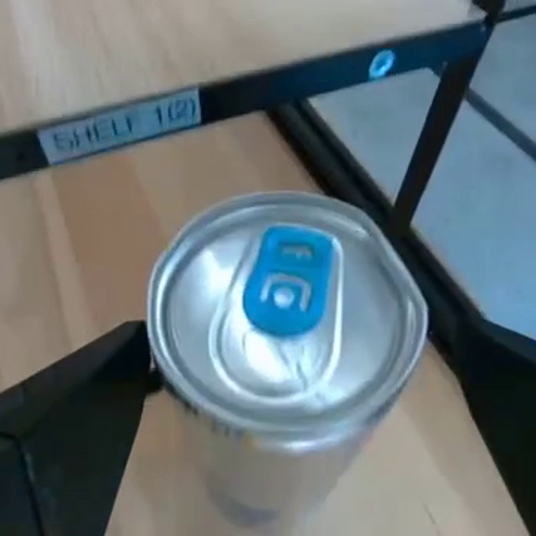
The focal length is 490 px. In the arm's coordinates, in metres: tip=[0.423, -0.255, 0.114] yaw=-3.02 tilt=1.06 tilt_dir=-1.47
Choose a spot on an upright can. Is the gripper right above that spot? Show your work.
Upright can: pixel (285, 319)
Spot straight below the gripper: (299, 349)
Offset right in the picture ~ -0.004 m
Offset up in the picture ~ -0.003 m
Picture right, in the arm's axes = (cos(yaw), sin(yaw)) = (cos(-3.02), sin(-3.02)) = (-0.993, -0.121)
Picture up, in the arm's axes = (-sin(yaw), cos(yaw)) = (0.121, -0.993)
Move = offset right * picture right + offset up * picture up = -0.004 * (-0.993, -0.121) + (-0.003) * (0.121, -0.993) = (0.004, 0.003) m
New position = tip + move = (0.423, -0.255) + (0.004, 0.003) = (0.427, -0.252) m
Length of the move = sqrt(0.004**2 + 0.003**2) = 0.005 m
Lined up (within 0.02 m)? 0.005 < 0.02, so yes
